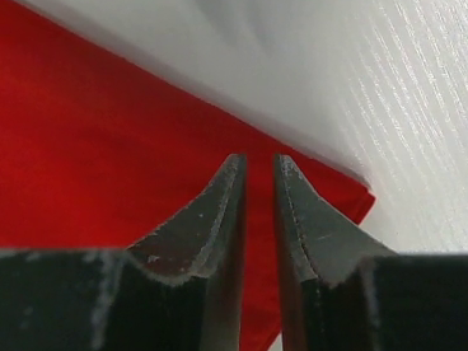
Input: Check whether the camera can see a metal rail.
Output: nope
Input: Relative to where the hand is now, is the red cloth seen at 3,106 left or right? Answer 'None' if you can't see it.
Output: Easy: left.
